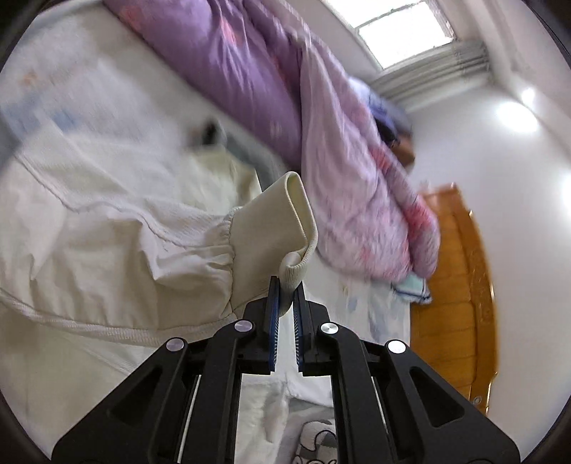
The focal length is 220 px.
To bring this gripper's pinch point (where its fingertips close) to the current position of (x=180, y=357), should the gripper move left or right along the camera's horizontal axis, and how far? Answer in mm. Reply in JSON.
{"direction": "left", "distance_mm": 36}

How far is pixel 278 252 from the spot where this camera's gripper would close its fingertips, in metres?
0.030

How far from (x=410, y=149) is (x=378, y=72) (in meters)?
1.147

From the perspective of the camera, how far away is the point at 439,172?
1670 mm

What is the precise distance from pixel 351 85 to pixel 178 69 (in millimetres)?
745

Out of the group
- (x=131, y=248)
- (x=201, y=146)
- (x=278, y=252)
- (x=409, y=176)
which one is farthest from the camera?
(x=409, y=176)

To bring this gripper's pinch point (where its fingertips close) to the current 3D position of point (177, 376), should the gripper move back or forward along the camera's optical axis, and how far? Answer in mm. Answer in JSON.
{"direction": "back", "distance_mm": 79}

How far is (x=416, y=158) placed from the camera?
196.6cm

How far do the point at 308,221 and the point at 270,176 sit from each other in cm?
29.0

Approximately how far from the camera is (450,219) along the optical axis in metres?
1.294

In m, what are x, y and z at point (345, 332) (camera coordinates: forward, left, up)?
(0.074, -0.022, -0.039)

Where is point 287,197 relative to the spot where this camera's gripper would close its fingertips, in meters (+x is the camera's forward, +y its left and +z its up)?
(0.016, -0.001, 0.056)

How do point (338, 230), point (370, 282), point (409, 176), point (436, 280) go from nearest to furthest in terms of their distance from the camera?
1. point (338, 230)
2. point (370, 282)
3. point (436, 280)
4. point (409, 176)

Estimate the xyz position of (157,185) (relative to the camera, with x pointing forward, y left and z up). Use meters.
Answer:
(0.263, 0.180, 0.061)

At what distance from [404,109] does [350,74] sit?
88.6cm

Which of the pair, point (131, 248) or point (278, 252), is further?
point (131, 248)

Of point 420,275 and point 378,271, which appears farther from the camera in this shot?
point 420,275

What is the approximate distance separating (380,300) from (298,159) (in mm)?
655

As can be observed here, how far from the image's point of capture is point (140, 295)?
0.206 meters

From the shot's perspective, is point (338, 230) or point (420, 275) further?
point (420, 275)

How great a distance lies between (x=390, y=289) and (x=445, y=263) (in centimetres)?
58.6

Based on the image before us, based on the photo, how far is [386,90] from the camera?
7.025ft

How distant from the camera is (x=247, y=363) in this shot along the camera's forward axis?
0.066 meters

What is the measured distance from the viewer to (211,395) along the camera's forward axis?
0.148 ft

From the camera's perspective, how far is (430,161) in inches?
71.19

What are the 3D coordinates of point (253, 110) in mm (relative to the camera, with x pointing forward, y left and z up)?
(413, 69, 251)

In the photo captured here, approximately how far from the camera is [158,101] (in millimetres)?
286
